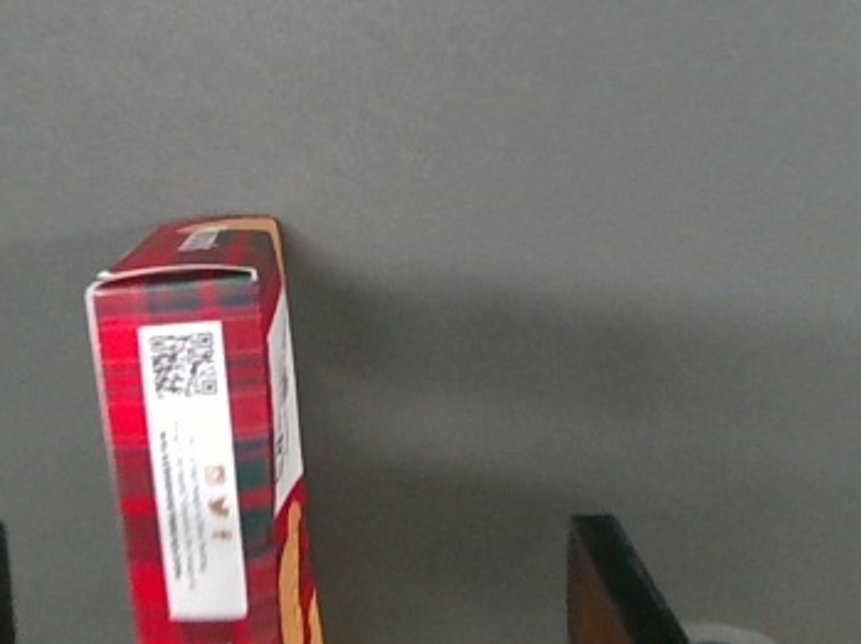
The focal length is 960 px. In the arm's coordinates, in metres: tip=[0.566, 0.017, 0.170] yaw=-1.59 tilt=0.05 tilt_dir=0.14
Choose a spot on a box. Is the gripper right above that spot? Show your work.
Box: pixel (188, 317)
Spot straight below the gripper: (317, 313)
Offset right in the picture ≈ -0.026 m
Offset up in the picture ≈ 0.020 m
Picture right, in the arm's axes = (cos(yaw), sin(yaw)) = (cos(-1.59), sin(-1.59)) = (-0.019, -1.000)
Picture up, in the arm's axes = (-sin(yaw), cos(yaw)) = (1.000, -0.019)
Move = offset right · picture right + offset up · picture up = -0.026 · (-0.019, -1.000) + 0.020 · (1.000, -0.019) = (0.020, 0.026) m
Target = tip + move = (0.566, 0.017) + (0.020, 0.026) = (0.586, 0.043) m
Length of the move = √(0.020² + 0.026²) = 0.033 m
Lined up (within 0.02 m)? 0.033 ≥ 0.02, so no
